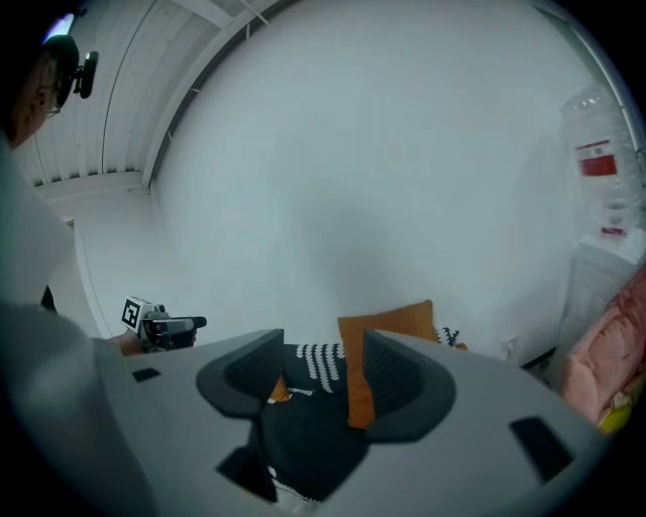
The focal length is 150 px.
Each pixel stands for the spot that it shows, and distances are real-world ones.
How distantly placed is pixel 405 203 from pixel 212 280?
1.285 m

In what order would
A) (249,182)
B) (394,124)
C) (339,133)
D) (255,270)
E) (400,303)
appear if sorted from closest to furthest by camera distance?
(394,124), (339,133), (400,303), (249,182), (255,270)

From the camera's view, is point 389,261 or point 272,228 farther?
point 272,228

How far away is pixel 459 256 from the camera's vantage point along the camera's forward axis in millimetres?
416

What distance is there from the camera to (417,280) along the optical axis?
49.4 centimetres

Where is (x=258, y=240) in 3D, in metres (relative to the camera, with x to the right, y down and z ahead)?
(-0.320, -0.080, 0.718)

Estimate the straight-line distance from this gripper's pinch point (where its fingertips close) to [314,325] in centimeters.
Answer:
68.5

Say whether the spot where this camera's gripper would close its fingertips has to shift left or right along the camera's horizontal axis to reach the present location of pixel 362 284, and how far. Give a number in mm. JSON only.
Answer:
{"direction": "right", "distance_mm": 159}

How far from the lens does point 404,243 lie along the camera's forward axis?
1.580ft

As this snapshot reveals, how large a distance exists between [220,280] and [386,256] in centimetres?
104.9

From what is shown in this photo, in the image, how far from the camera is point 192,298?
1287 mm

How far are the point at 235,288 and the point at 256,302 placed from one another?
19.1 cm

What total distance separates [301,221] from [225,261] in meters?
0.612

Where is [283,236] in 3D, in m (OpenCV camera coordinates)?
(-0.180, -0.090, 0.662)

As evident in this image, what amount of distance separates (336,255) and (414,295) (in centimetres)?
33.2

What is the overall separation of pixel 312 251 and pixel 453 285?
1.827ft

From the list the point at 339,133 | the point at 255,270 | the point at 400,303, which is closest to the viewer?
the point at 339,133

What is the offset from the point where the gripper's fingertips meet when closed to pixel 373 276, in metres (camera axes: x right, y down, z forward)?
(0.195, 0.019, 0.445)

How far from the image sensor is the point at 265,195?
2.105 ft

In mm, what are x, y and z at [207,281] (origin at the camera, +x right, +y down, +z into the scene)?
(-929, 195, 1040)

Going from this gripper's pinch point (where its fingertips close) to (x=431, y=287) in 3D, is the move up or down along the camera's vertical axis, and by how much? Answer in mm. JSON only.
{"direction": "down", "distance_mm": 57}

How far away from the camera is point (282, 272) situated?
710 millimetres

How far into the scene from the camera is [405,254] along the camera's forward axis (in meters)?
0.489

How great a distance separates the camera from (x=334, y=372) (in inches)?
25.81

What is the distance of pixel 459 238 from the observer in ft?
1.322

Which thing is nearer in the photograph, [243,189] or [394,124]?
[394,124]

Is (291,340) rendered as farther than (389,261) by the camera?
Yes
